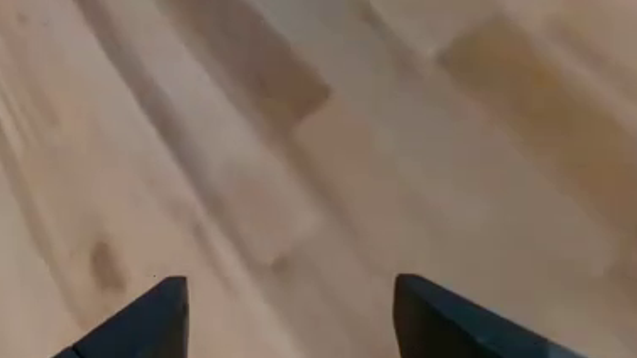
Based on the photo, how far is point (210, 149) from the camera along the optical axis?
0.292 meters

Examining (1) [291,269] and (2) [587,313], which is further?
(1) [291,269]

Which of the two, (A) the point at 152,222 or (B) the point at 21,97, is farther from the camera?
(B) the point at 21,97

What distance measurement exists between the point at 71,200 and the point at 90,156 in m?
0.029

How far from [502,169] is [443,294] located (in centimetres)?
16.2

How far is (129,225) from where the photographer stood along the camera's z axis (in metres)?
0.290

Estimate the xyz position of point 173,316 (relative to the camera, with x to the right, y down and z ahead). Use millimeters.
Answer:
(-23, 22, 84)

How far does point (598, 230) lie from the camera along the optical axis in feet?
0.752

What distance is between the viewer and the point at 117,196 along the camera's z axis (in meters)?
0.299

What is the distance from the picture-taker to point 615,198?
0.761ft

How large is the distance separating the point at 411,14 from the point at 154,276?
0.615ft

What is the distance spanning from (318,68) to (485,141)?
0.302 feet

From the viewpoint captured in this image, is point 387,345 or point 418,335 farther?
point 387,345

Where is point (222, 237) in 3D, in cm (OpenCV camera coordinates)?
(-4.9, 3.0, 27.2)

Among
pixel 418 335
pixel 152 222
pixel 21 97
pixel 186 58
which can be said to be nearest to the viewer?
pixel 418 335

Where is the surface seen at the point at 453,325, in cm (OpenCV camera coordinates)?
(2.0, 2.2, 8.3)

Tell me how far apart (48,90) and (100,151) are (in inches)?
2.82

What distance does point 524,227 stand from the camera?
237 mm

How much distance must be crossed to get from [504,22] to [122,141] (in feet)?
0.693

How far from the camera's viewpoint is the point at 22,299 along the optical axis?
0.293 metres

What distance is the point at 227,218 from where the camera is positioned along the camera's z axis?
0.902ft

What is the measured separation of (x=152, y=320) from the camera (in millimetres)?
79

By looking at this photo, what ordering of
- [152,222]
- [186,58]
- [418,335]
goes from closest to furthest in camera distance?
[418,335]
[152,222]
[186,58]
